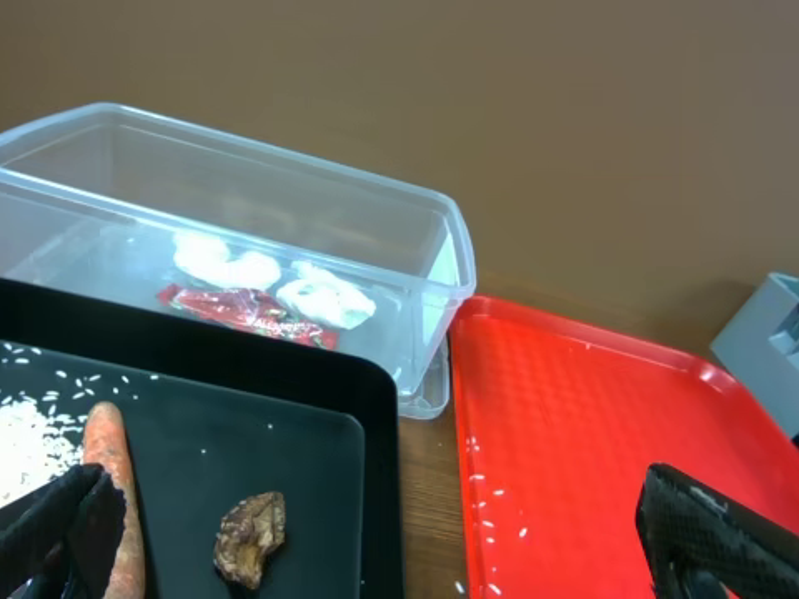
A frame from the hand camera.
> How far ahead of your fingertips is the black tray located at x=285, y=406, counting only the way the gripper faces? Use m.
0.215 m
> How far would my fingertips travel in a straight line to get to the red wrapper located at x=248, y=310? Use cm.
26.2 cm
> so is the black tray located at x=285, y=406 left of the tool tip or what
yes
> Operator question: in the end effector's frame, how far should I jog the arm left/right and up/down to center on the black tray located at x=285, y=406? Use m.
left by 0.061 m and down by 0.144 m
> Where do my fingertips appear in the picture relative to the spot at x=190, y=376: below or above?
below
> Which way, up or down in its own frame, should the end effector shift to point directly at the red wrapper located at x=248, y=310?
down
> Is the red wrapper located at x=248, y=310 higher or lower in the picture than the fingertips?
higher
